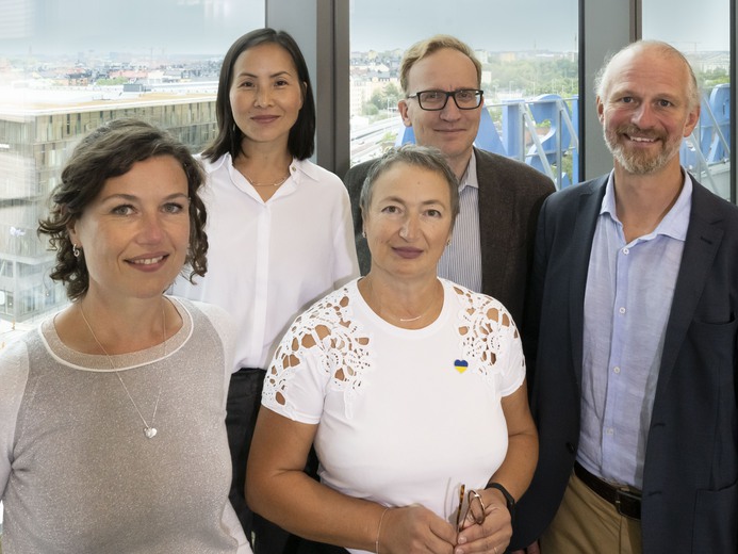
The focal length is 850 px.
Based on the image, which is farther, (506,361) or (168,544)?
(506,361)

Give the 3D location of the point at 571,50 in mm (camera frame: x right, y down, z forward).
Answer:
(1053, -1177, 4400)

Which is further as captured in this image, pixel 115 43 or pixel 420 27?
pixel 420 27

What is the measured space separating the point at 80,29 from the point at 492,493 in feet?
5.48

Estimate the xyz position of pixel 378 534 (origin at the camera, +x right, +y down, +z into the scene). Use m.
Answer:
(0.02, 0.58, 1.90)

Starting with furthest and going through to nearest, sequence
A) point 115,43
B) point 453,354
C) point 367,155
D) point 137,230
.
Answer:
point 367,155
point 115,43
point 453,354
point 137,230

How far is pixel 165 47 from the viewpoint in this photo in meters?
2.63

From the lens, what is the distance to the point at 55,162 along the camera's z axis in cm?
236

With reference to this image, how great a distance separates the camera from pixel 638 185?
7.38ft

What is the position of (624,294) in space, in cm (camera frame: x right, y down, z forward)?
(68, 5, 225)

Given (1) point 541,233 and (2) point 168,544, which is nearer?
(2) point 168,544

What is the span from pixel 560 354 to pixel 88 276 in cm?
127

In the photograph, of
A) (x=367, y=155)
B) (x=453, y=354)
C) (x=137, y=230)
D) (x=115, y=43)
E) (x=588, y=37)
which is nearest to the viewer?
(x=137, y=230)

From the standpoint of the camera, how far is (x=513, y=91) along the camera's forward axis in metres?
3.99

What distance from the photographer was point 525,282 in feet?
8.62

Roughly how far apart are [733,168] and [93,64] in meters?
5.20

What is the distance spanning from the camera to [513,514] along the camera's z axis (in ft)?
7.28

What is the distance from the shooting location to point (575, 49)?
4.44 m

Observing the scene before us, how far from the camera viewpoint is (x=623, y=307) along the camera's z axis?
2.25 meters

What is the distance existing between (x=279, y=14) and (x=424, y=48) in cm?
55

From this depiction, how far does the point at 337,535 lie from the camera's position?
193cm

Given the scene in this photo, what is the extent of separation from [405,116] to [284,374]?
3.64 ft

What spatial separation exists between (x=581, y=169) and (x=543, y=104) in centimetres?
51
